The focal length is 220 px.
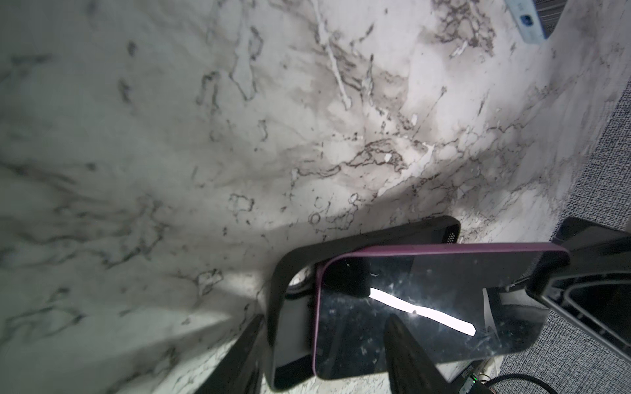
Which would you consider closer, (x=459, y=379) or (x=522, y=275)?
(x=522, y=275)

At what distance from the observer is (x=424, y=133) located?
12.2cm

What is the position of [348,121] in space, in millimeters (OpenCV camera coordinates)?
(10, -31, 91)

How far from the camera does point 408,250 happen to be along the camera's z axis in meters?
0.103

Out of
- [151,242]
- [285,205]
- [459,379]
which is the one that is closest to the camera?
[151,242]

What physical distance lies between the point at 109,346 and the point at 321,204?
0.082 m

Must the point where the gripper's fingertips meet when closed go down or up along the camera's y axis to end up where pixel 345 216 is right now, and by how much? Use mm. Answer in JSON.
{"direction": "up", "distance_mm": 44}

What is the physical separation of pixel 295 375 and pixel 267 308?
0.037 m

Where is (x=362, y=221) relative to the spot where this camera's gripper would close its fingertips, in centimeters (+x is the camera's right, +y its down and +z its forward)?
(2.1, -4.1, 2.2)

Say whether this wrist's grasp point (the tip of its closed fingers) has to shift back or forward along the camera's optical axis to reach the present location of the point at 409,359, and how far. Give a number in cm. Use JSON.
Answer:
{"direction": "back", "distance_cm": 2.6}

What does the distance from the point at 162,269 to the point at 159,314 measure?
16 millimetres

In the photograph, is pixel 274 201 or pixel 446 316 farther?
pixel 446 316

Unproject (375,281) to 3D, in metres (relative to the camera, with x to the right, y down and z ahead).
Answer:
(0.024, 0.034, 0.101)

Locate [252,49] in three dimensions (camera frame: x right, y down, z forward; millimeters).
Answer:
(-21, -42, 64)

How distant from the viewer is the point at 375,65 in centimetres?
9.0

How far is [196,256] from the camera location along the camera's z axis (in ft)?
0.242

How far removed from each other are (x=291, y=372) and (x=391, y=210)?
0.092 metres

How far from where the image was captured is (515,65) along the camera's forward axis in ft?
0.509

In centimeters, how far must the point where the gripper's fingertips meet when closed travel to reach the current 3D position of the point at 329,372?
3.4

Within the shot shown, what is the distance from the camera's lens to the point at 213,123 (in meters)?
0.065

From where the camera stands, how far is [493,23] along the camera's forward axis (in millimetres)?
125

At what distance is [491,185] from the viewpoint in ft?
0.657

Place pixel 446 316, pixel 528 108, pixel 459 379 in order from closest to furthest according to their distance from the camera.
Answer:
pixel 446 316
pixel 528 108
pixel 459 379

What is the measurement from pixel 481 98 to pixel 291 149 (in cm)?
13.8

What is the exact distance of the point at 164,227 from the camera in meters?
0.066

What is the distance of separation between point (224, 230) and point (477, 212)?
0.215 m
